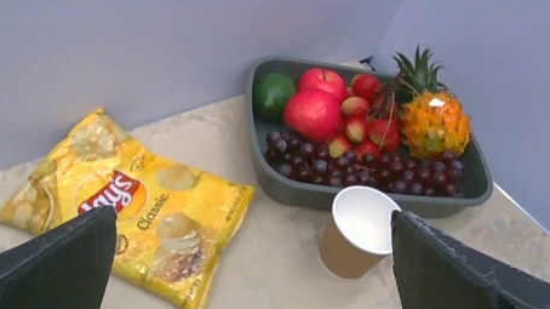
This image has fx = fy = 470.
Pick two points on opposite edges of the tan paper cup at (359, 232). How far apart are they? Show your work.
Real size ≈ 11.0 cm
Edges: (345, 278), (374, 190)
Apparent size = sqrt((374 - 345)^2 + (278 - 190)^2) = 93 px
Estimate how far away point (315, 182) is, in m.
0.595
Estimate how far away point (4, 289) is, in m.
0.087
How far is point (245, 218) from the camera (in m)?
0.588
